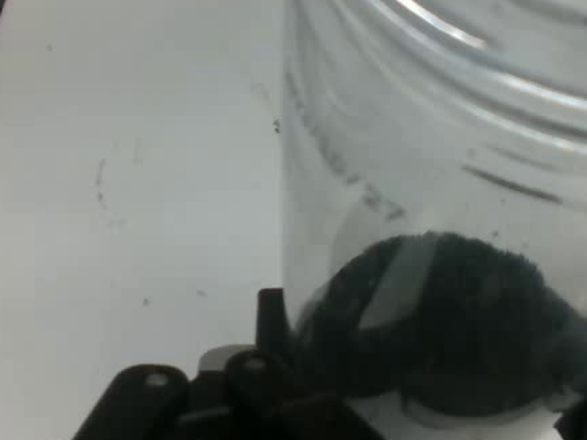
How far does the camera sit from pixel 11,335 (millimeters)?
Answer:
About 440 millimeters
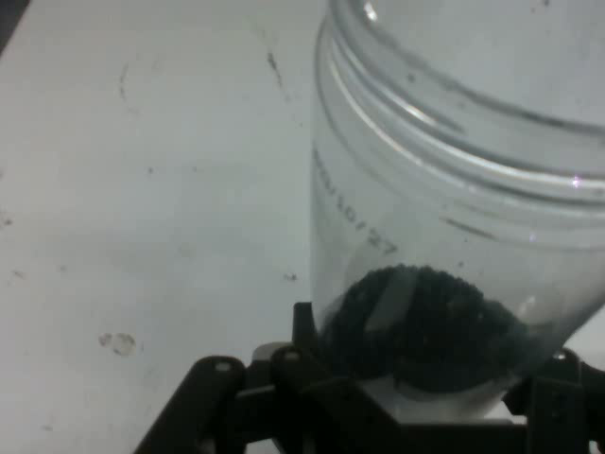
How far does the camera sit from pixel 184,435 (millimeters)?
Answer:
About 102 millimeters
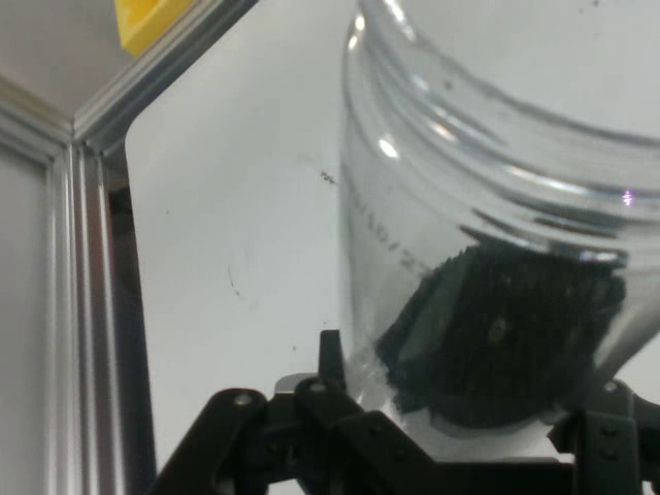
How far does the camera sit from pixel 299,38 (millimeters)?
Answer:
About 583 millimeters
